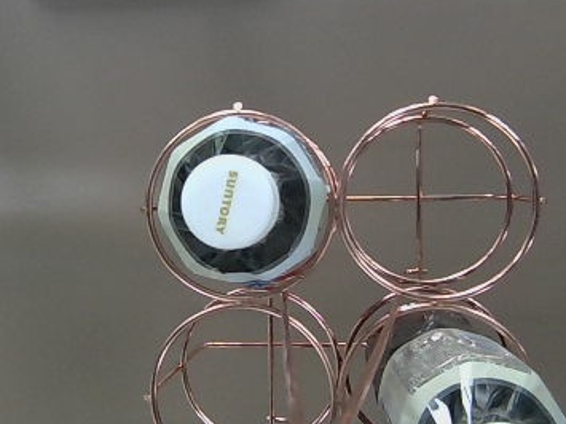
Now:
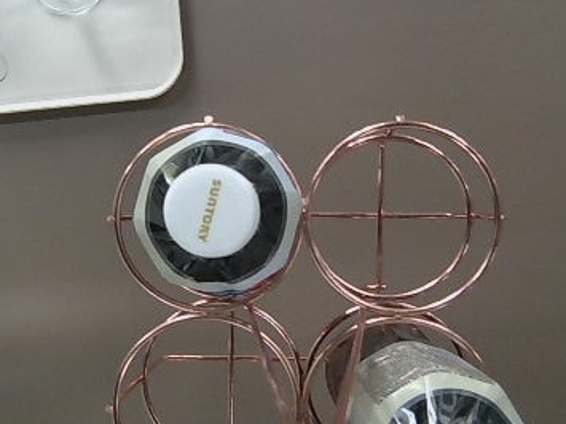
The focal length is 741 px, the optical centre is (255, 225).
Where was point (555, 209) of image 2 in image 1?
out of view
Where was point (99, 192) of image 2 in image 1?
[180, 68]
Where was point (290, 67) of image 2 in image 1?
out of view
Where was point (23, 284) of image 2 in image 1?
[92, 162]
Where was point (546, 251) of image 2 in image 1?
out of view
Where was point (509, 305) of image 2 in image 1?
out of view
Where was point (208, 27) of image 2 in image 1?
out of view
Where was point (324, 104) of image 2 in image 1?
out of view
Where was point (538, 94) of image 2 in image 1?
out of view
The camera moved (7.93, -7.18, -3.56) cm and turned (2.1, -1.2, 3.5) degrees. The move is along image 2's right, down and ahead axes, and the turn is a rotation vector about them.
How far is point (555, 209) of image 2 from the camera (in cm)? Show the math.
Same point in image 1: out of view, so can't triangulate
Estimated depth ≈ 60.0 cm
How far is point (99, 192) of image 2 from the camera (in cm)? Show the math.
Same point in image 1: (180, 68)
Lens distortion: small
With the camera's turn undone = (180, 68) rotated by (-2.1, 1.2, -3.5) degrees = (188, 101)
Shift in y = 101 − 192 = -91 px
Pixels from centre = 101 − 225 = -124 px
Depth = (focal length × move down − pixels from centre × move ahead) ÷ shift = (741 × (-7.18) − (-124) × (-3.56)) ÷ (-91) = (-5320.38 − 441.44) ÷ (-91) = -5761.82 ÷ (-91) = 63.3 cm
